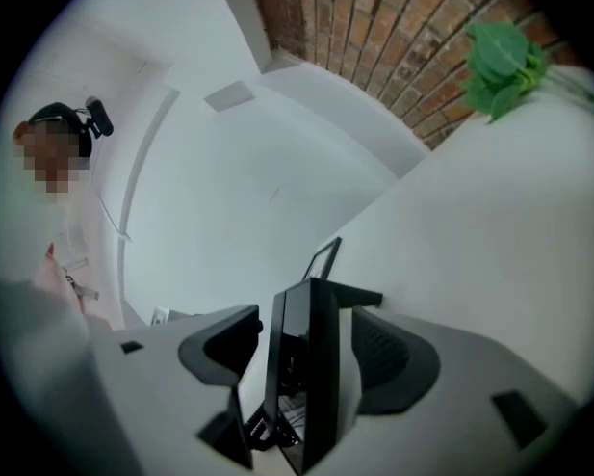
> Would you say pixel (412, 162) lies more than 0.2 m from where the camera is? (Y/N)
Y
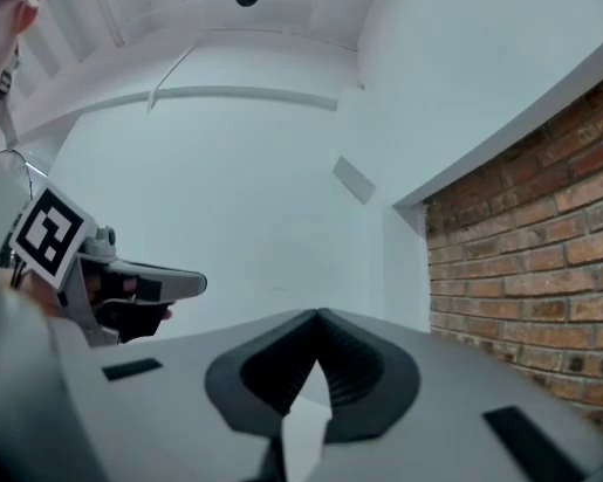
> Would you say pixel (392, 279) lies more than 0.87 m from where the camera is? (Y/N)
N
